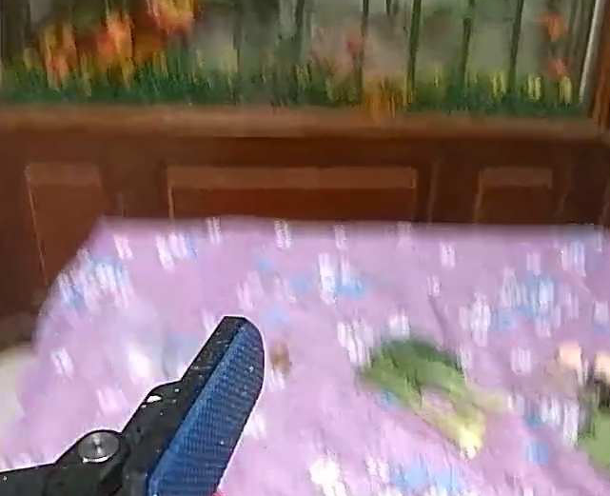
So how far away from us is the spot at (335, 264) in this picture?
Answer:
It's 0.844 m away.
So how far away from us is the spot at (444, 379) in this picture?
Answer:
It's 0.626 m away.
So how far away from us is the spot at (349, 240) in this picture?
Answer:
It's 0.901 m away.
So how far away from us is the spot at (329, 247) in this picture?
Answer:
It's 0.881 m away.
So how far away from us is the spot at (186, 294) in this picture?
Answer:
It's 0.767 m away.
